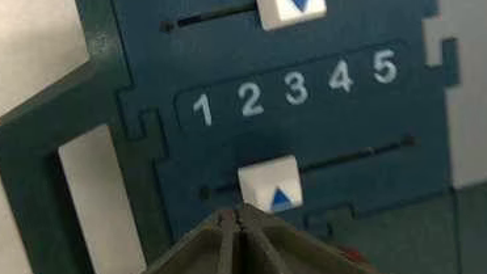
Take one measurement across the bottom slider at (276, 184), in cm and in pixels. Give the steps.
Physical size ≈ 1.9 cm
Endpoints: (240, 194), (299, 179)
Apparent size = sqrt((299 - 240)^2 + (194 - 179)^2) = 61 px
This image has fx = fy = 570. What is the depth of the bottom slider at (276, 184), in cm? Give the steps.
Depth = focal length * physical size / apparent size = 570 * 1.9 / 61 = 17.8 cm
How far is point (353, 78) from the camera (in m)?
0.181
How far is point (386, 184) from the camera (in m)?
0.193
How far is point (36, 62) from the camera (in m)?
0.250
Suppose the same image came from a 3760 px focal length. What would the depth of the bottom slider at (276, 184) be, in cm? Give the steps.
Depth = focal length * physical size / apparent size = 3760 * 1.9 / 61 = 117.1 cm
